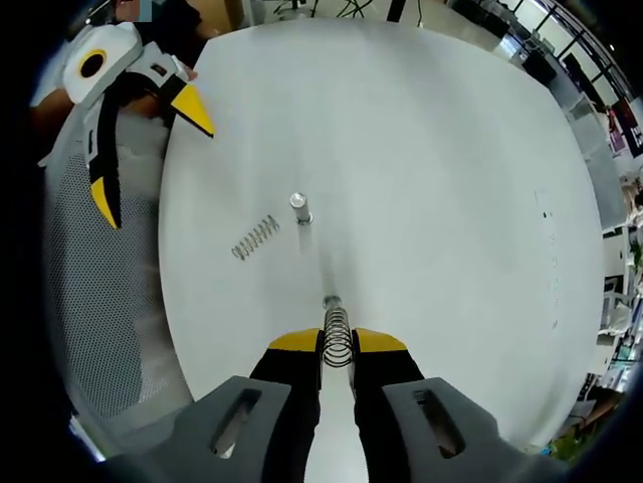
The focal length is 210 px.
the point at x=376, y=321 depth from viewpoint ... 19.3cm
Distance (the point at x=222, y=284, the point at x=396, y=314) ... 17.6cm
the loose spring depth ... 19.9cm
